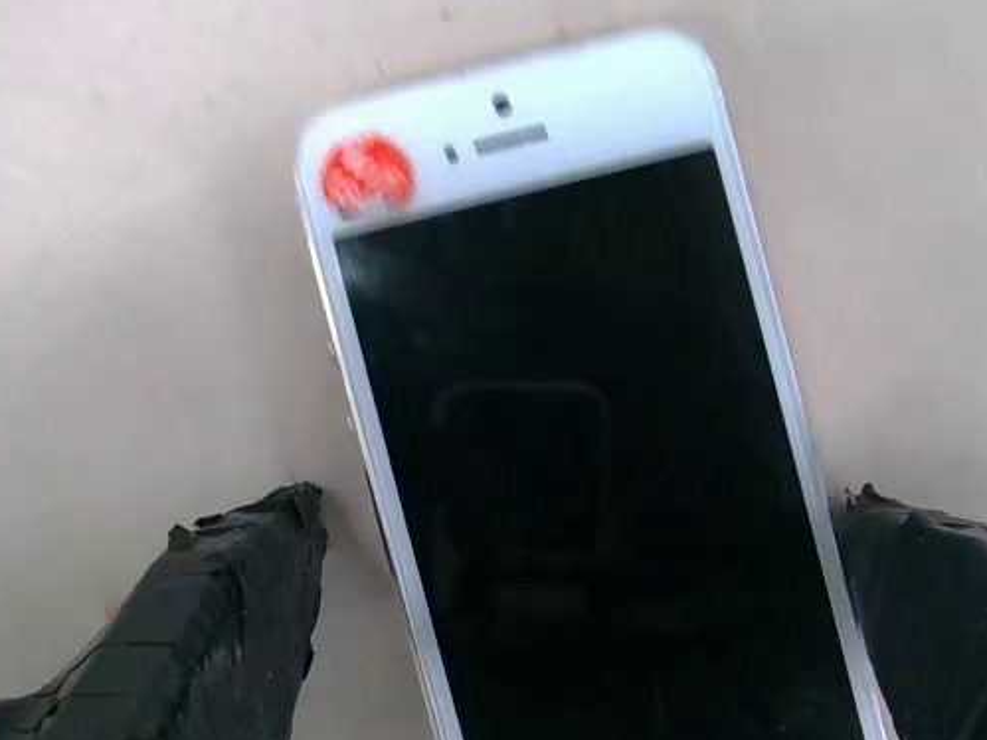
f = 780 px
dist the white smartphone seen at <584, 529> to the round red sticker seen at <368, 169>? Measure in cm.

5.0

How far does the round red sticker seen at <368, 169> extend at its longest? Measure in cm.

1.1

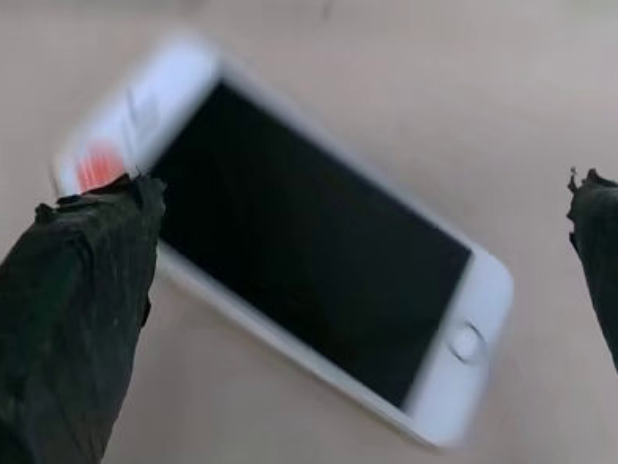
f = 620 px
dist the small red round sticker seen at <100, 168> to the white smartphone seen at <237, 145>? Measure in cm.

3.4

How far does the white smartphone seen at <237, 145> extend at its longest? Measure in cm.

11.8

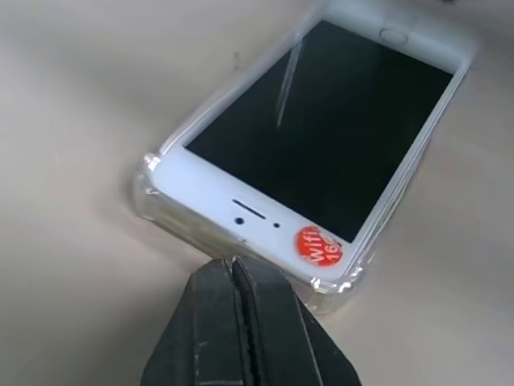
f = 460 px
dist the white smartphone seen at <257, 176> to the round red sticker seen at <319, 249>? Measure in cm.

2.6

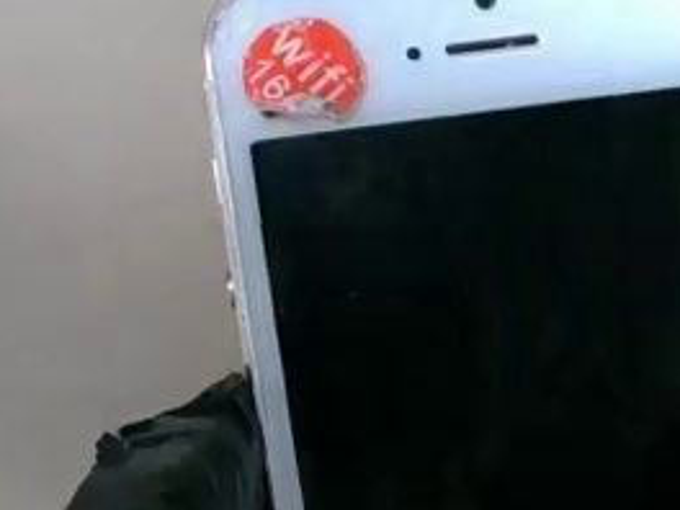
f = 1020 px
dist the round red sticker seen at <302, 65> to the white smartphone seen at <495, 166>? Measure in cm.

2.1

